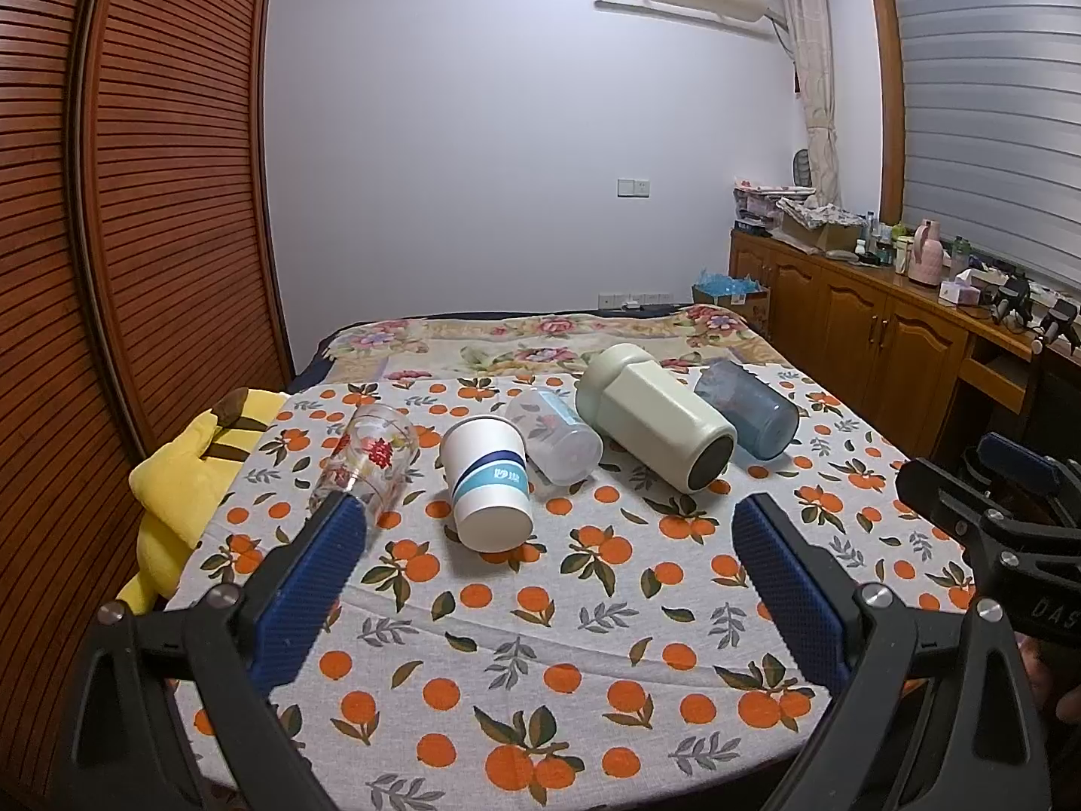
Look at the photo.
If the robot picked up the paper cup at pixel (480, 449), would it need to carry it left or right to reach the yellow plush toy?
Left
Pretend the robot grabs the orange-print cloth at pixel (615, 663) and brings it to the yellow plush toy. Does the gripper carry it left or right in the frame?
Left
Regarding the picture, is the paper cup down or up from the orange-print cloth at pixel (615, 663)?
Up
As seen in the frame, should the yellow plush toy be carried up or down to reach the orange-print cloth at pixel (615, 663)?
Down
